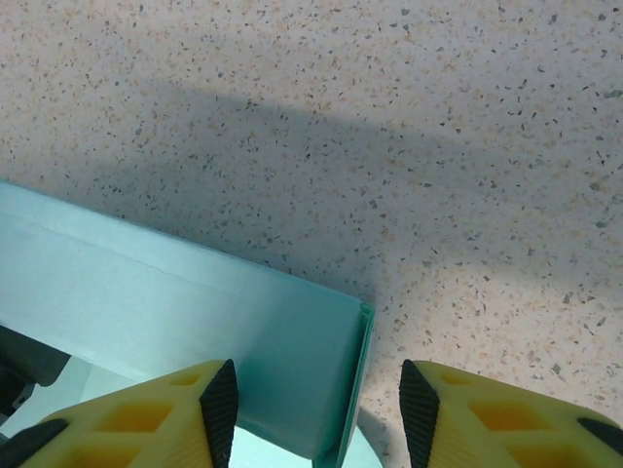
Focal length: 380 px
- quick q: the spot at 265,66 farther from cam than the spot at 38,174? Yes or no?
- No
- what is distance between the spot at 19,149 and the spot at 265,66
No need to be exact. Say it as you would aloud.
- Eighteen centimetres
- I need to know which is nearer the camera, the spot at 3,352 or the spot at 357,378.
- The spot at 357,378
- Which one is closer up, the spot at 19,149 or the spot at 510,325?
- The spot at 510,325
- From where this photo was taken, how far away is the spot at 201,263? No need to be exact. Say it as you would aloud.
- Ten centimetres
